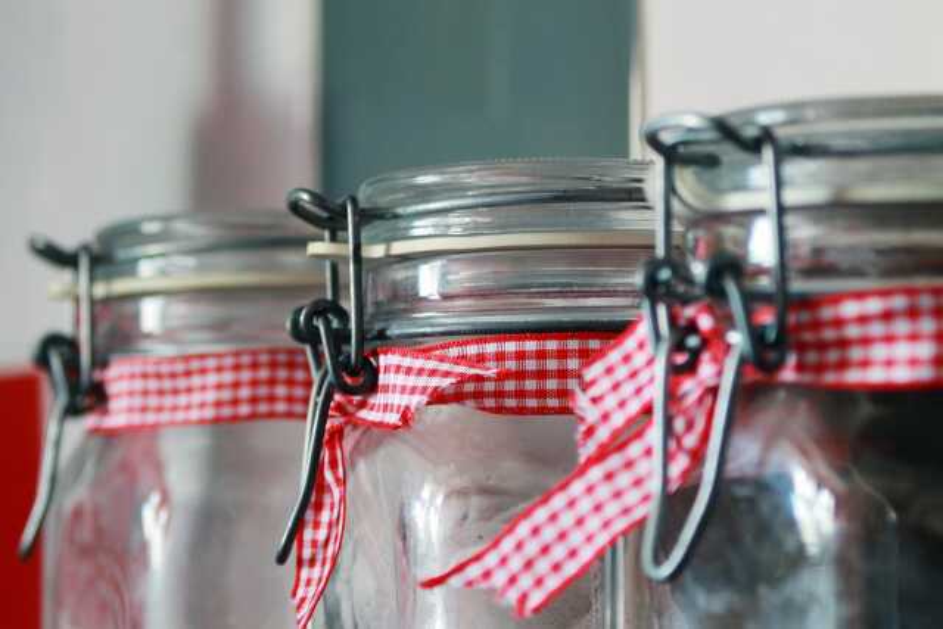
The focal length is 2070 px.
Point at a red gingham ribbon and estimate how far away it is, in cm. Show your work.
Position in the image: (202, 389)
Edges: (90, 416), (308, 377)
Size in the image = sqrt((308 - 90)^2 + (416 - 377)^2) = 221 px
Real size: about 5.1 cm
Distance = focal length * real size / size in the image = 2070 * 5.1 / 221 = 47.8 cm
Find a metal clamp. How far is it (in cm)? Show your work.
Position in the image: (712, 286)
Edges: (677, 573), (721, 118)
Size in the image = sqrt((721 - 677)^2 + (573 - 118)^2) = 457 px
Real size: about 7.8 cm
Distance = focal length * real size / size in the image = 2070 * 7.8 / 457 = 35.3 cm
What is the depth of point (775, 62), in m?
0.528
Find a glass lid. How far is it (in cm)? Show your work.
Position in the image: (506, 199)
Edges: (361, 205), (644, 193)
Size in the image = sqrt((644 - 361)^2 + (205 - 193)^2) = 283 px
Real size: about 5.7 cm
Distance = focal length * real size / size in the image = 2070 * 5.7 / 283 = 41.7 cm
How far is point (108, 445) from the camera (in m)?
0.514
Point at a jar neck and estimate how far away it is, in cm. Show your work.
Position in the image: (504, 293)
Edges: (369, 302), (634, 285)
Size in the image = sqrt((634 - 369)^2 + (302 - 285)^2) = 266 px
Real size: about 5.4 cm
Distance = focal length * real size / size in the image = 2070 * 5.4 / 266 = 42.0 cm
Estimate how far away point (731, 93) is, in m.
0.540
